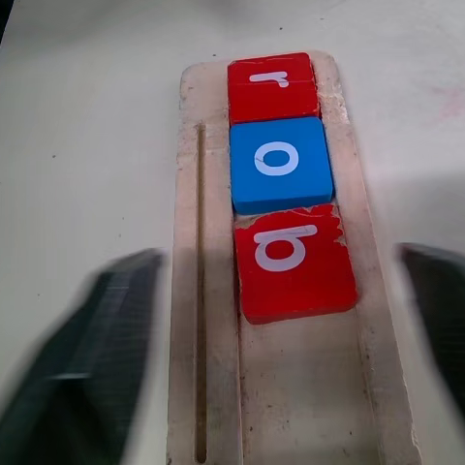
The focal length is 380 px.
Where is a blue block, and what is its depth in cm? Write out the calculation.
Location: (279, 157)
Edges: (231, 170), (327, 160)
Span in pixels = sqrt((327 - 231)^2 + (170 - 160)^2) = 97 px
Real span: about 3.2 cm
Distance = focal length * real span / span in pixels = 380 * 3.2 / 97 = 12.5 cm
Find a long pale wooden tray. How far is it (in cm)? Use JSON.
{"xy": [303, 391], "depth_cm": 10.2}
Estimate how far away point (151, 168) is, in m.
0.14
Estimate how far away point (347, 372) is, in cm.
10.3
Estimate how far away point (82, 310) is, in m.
0.07
